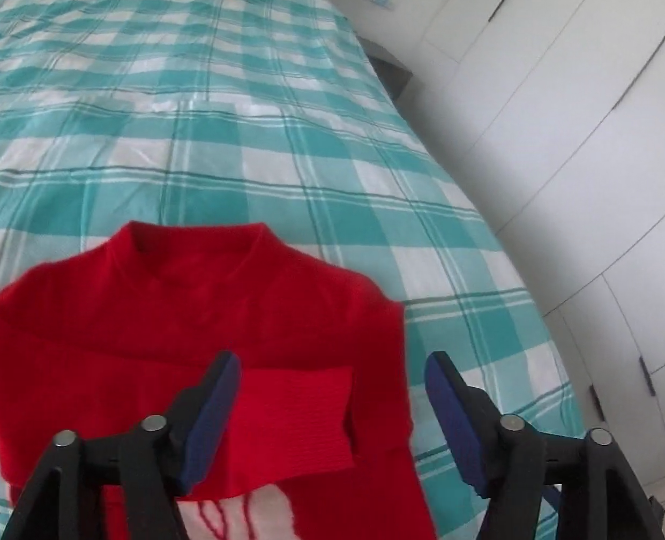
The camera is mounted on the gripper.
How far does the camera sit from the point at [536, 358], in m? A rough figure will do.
0.41 m
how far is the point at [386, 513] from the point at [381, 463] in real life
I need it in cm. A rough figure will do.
5 cm
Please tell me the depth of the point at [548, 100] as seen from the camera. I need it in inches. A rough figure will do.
38 in
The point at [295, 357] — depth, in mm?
284 mm
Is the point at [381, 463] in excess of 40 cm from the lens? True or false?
false
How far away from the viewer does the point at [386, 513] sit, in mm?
230 mm
